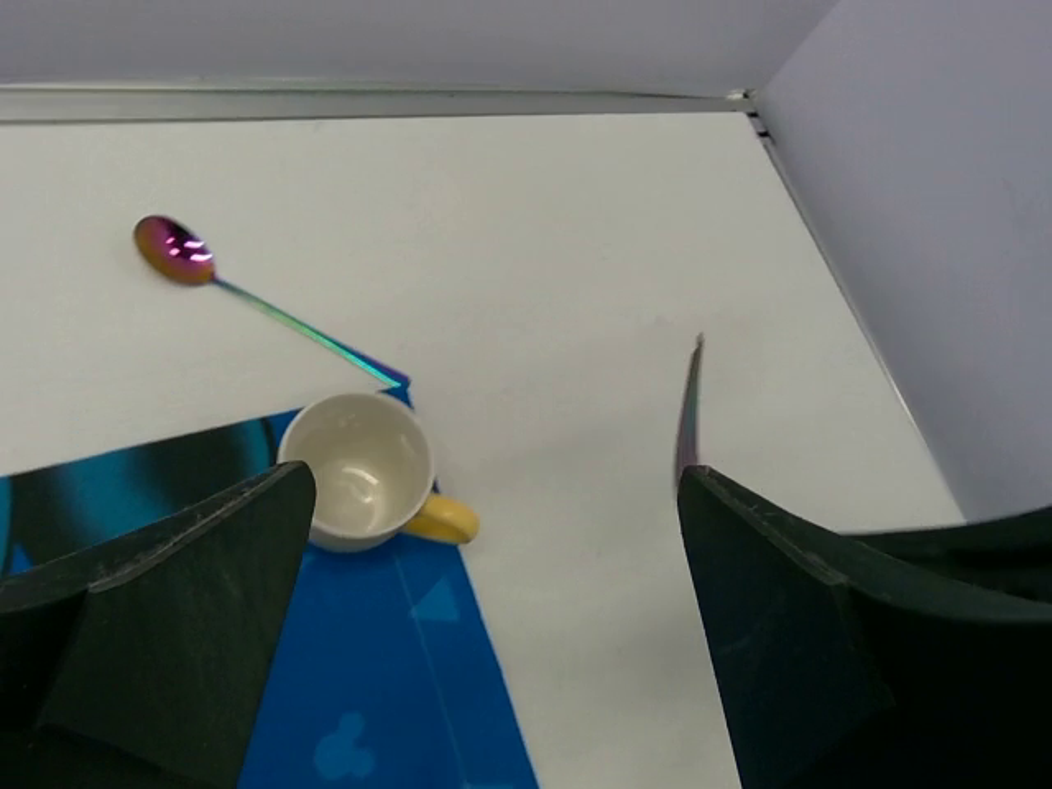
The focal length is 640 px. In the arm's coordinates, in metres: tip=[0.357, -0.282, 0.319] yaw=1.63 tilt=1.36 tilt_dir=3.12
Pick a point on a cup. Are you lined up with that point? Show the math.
Cup: pixel (354, 470)
Going straight down, the gripper lands at: (340, 628)
Gap right in the picture ~ -0.005 m, ignoring height (the point only appears right of the landing spot because of the viewpoint)
Gap up in the picture ~ 0.096 m
Picture right, in the arm's axes = (cos(yaw), sin(yaw)) = (cos(1.63), sin(1.63)) = (-0.059, 0.998)
Picture up, in the arm's axes = (-sin(yaw), cos(yaw)) = (-0.998, -0.059)
Move = gap right * picture right + gap up * picture up = -0.005 * (-0.059, 0.998) + 0.096 * (-0.998, -0.059) = (-0.096, -0.011) m
New position = tip + move = (0.357, -0.282) + (-0.096, -0.011) = (0.261, -0.293) m
Length of the move = sqrt((-0.096)**2 + (-0.011)**2) = 0.097 m
Lined up (within 0.02 m)? 0.097 >= 0.02, so no
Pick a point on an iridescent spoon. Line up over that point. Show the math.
Iridescent spoon: pixel (173, 250)
Going straight down, the gripper lands at: (340, 628)
Gap right in the picture ~ -0.143 m
Gap up in the picture ~ 0.229 m
Picture right, in the arm's axes = (cos(yaw), sin(yaw)) = (cos(1.63), sin(1.63)) = (-0.059, 0.998)
Picture up, in the arm's axes = (-sin(yaw), cos(yaw)) = (-0.998, -0.059)
Move = gap right * picture right + gap up * picture up = -0.143 * (-0.059, 0.998) + 0.229 * (-0.998, -0.059) = (-0.220, -0.156) m
New position = tip + move = (0.357, -0.282) + (-0.220, -0.156) = (0.137, -0.438) m
Length of the move = sqrt((-0.220)**2 + (-0.156)**2) = 0.270 m
Lined up before moving (within 0.02 m)? 0.270 >= 0.02, so no
